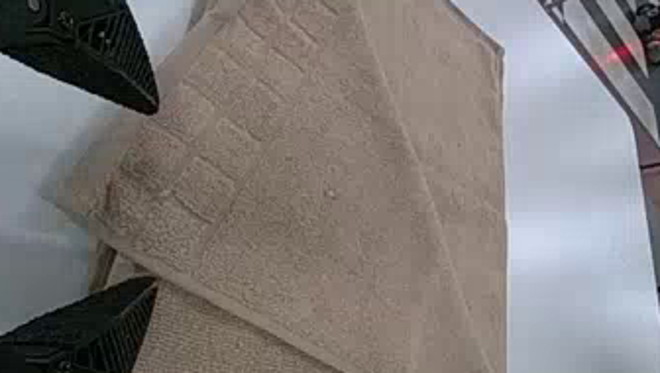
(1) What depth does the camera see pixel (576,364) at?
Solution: Roughly 462 mm.
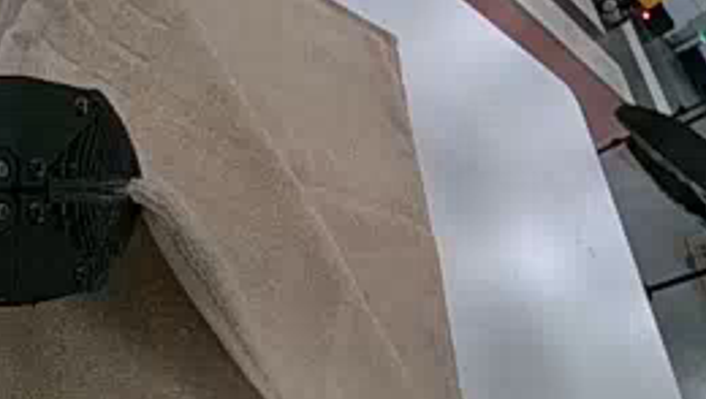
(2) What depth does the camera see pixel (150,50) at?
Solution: Roughly 327 mm.
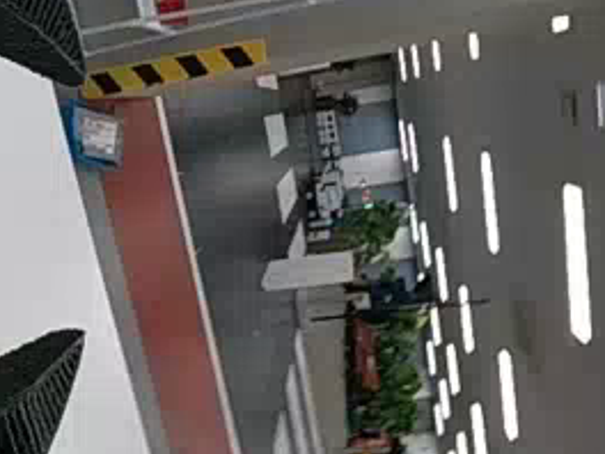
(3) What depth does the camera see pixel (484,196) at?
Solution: Roughly 6470 mm.
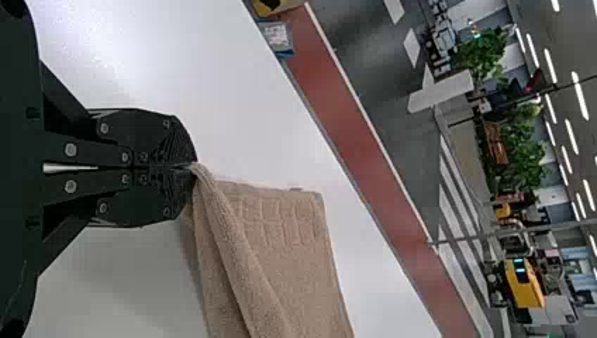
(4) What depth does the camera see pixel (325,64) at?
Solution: Roughly 2679 mm.
